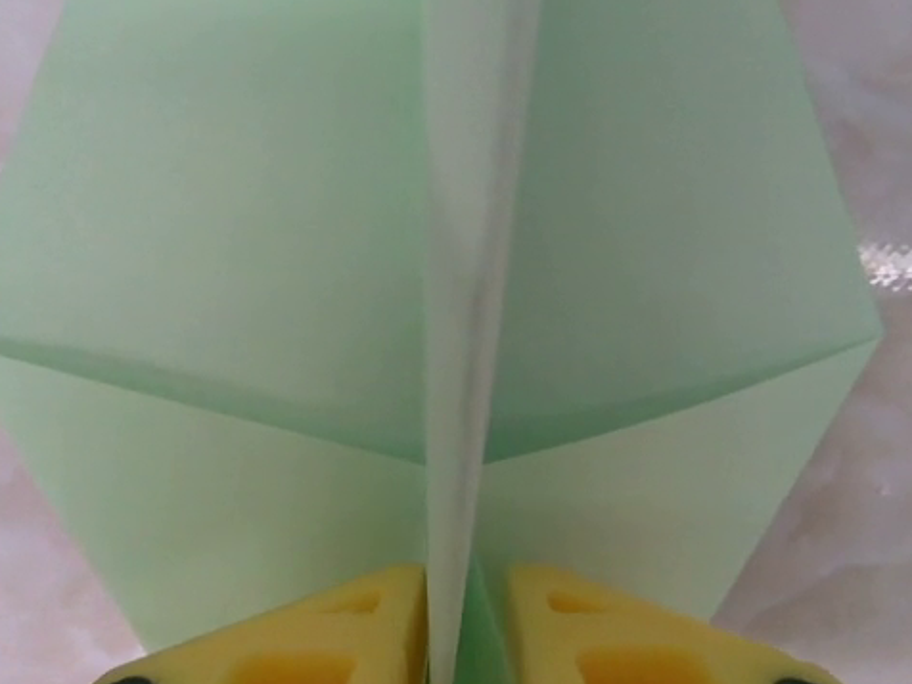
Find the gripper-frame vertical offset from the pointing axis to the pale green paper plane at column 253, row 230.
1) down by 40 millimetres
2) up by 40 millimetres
2
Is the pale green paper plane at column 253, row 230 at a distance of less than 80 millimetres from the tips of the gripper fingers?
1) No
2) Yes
2
